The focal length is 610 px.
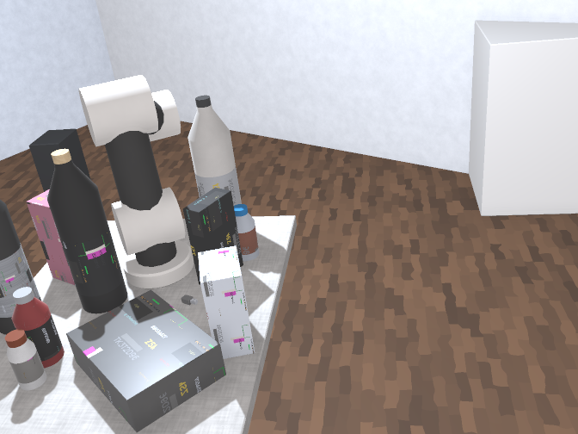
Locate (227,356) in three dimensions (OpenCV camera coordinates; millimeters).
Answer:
(-100, 226, 987)

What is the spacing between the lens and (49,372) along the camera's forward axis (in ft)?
3.292

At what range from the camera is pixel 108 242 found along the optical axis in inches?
43.35

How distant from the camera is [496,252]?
271.5 centimetres

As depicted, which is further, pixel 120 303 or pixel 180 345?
pixel 120 303

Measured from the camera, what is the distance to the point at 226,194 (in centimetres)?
114.1

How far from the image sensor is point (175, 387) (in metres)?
0.891

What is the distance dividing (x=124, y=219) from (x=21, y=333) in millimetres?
280

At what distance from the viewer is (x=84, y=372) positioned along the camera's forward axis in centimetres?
99.5

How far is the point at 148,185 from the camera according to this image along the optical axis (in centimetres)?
113.5

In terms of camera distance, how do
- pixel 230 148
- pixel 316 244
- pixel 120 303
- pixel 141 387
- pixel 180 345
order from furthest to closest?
pixel 316 244 > pixel 230 148 > pixel 120 303 > pixel 180 345 > pixel 141 387

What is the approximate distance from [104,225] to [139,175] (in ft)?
0.371

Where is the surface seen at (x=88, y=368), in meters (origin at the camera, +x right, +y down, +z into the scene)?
(-0.320, 0.240, 0.958)

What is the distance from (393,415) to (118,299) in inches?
45.62

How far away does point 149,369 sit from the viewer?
2.918 feet

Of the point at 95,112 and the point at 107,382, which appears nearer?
the point at 107,382

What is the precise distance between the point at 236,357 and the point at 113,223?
24.16 inches

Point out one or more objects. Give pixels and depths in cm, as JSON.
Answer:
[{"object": "bottle", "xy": [246, 232], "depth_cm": 121.4}, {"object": "box", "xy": [225, 300], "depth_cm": 93.7}]
